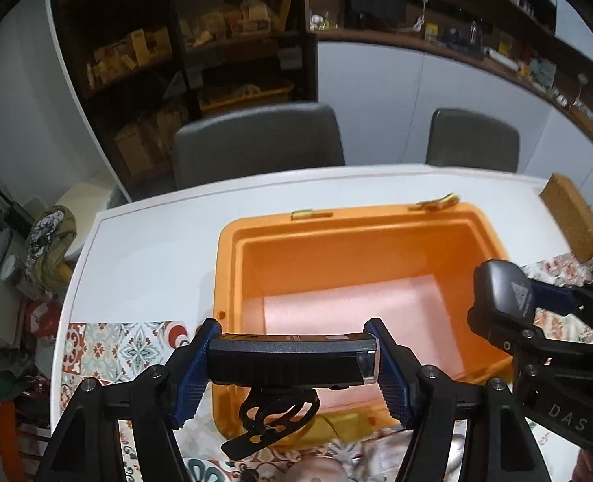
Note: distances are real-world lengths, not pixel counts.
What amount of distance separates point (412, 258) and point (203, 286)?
301mm

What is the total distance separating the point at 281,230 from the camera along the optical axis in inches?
9.37

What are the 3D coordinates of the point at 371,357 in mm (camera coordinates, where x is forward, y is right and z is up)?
(85, 29, -44)

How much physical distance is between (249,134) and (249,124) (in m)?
0.02

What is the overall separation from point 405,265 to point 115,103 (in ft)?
3.95

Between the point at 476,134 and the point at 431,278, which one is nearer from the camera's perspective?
the point at 431,278

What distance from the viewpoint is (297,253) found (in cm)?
26.1

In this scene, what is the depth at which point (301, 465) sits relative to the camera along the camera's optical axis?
188mm

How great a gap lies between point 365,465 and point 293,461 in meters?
0.09

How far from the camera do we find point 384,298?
321 millimetres

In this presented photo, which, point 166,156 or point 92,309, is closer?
point 92,309

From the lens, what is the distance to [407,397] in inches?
2.35

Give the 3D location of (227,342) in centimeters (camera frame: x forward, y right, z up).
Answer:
(8.9, -2.7, -3.9)

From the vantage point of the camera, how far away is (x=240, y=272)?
0.22 meters

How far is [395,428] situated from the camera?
22.4cm

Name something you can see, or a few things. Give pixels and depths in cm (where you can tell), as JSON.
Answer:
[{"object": "open orange box", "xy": [230, 267], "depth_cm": 20.9}, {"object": "pink round disc", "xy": [316, 480]}]

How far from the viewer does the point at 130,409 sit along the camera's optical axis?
4.6 cm

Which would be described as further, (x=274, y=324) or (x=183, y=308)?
(x=183, y=308)
